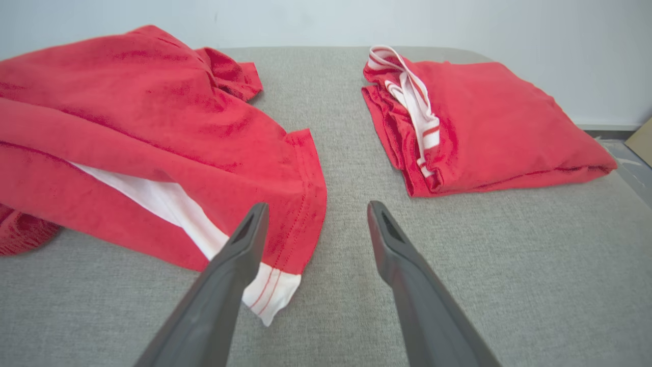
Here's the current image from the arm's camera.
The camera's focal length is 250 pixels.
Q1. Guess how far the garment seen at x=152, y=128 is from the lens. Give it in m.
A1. 0.165 meters.

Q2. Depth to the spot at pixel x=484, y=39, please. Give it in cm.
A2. 56.1 centimeters.

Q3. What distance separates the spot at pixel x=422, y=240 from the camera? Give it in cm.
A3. 17.4 centimeters.

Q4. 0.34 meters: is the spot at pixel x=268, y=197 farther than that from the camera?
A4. No.

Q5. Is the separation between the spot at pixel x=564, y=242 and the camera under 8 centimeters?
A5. No.

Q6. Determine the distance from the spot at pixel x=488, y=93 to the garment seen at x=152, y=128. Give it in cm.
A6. 29.0 centimeters.

